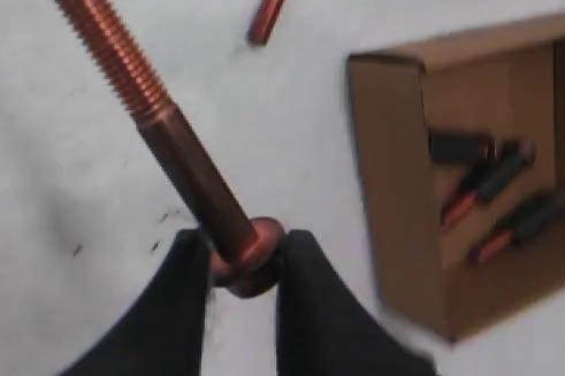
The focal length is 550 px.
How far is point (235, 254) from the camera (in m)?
0.102
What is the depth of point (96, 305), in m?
0.247
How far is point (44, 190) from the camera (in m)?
0.227
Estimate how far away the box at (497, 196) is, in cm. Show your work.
Real size ≈ 14.6 cm
Edges: (473, 30), (515, 313)
Size in the image = √((515 - 473)² + (313 - 30)²) = 286 px
Distance from the camera = focal length · real size / size in the image = 550 · 14.6 / 286 = 28.1 cm
